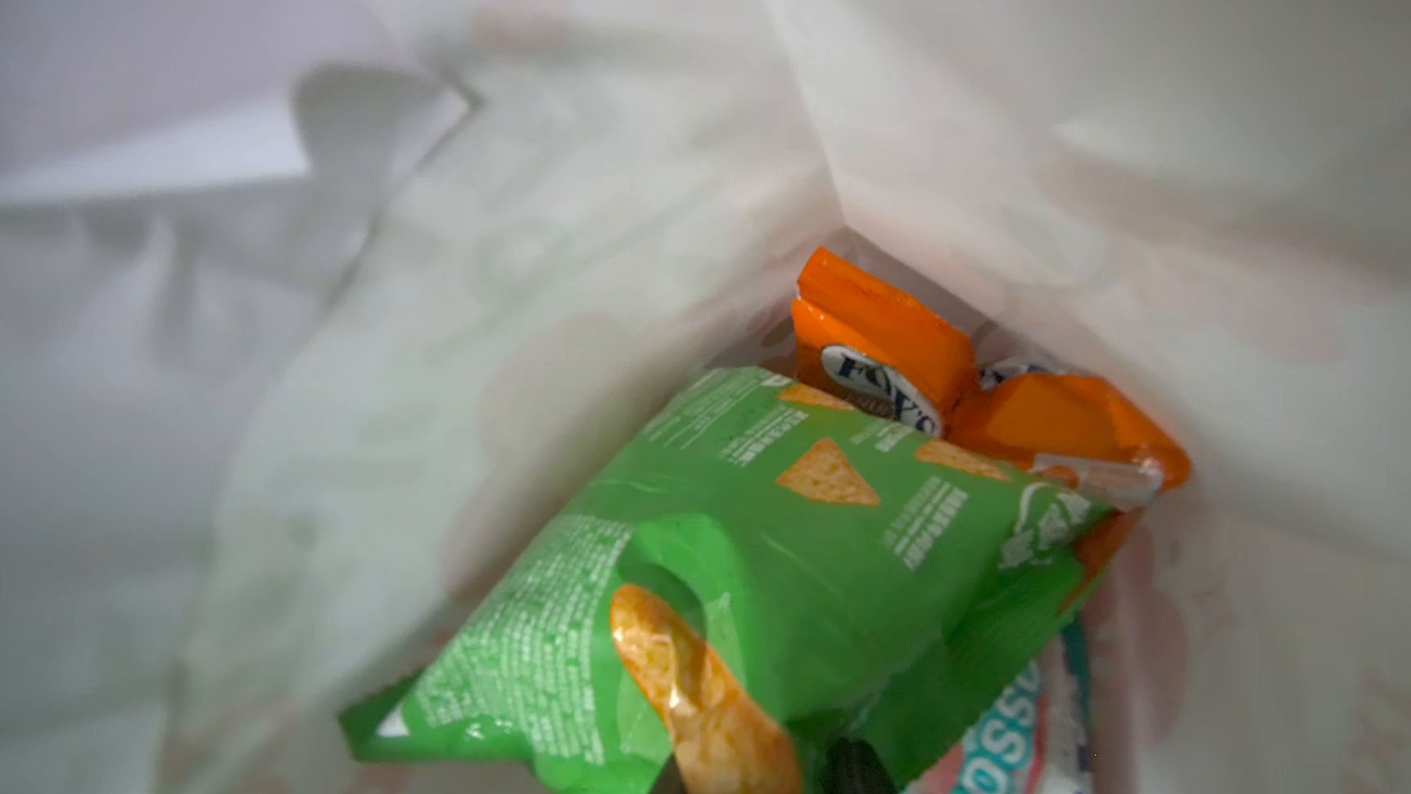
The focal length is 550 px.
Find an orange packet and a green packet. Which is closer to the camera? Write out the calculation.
Orange packet: at (881, 351), depth ≈ 13.7 cm
Green packet: at (799, 579), depth ≈ 8.4 cm
Comparison: 8.4 < 13.7
Closer: green packet
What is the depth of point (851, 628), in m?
0.081
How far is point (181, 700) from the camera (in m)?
0.081
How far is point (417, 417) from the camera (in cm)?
9.2
